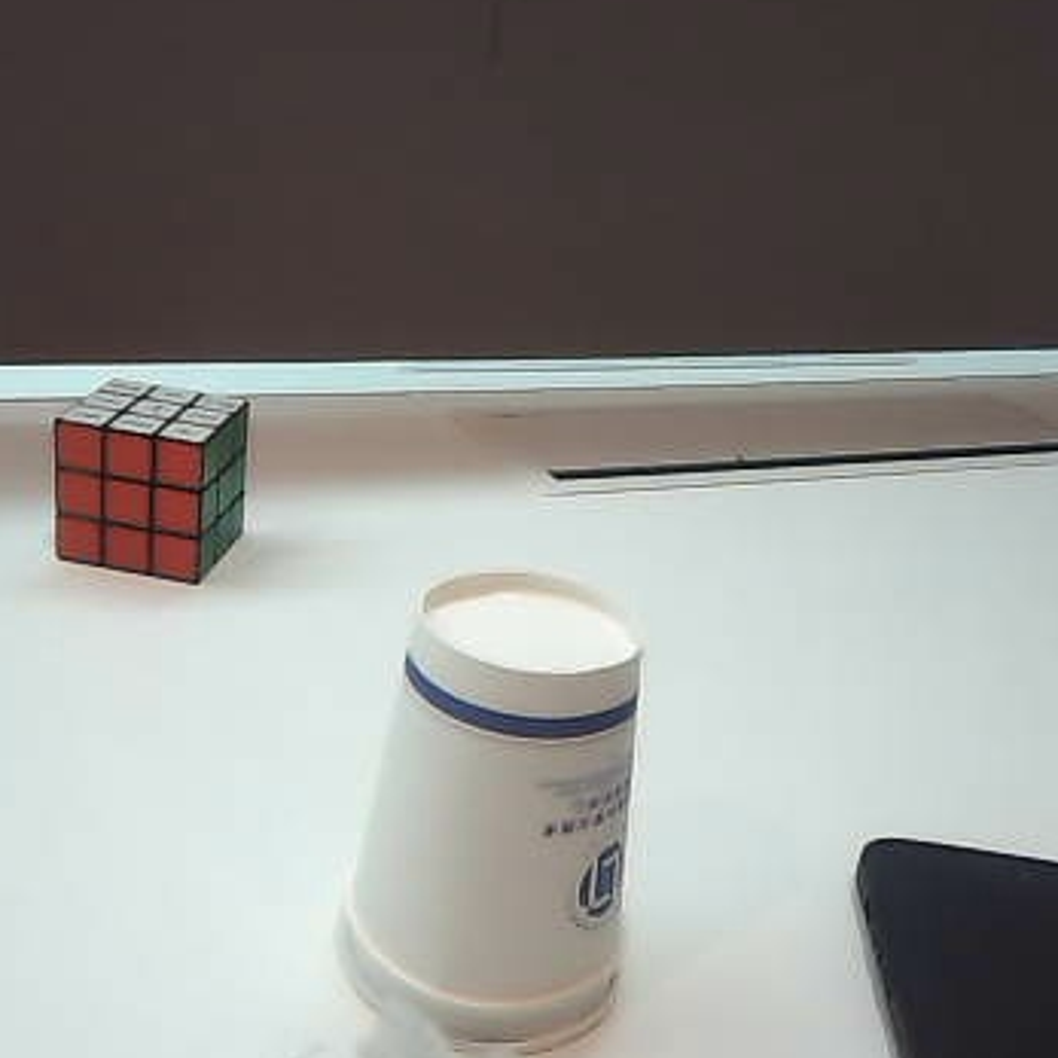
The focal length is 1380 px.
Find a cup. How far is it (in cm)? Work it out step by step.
Position in the image: (486, 900)
Edge pixels: (473, 1041), (507, 575)
Size in the image = sqrt((507 - 473)**2 + (1041 - 575)**2) = 467 px
Real size ~ 10.9 cm
Distance from the camera = focal length * real size / size in the image = 1380 * 10.9 / 467 = 32.2 cm
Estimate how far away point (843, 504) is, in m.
0.683
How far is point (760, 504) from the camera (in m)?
0.670
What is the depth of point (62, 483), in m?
0.515
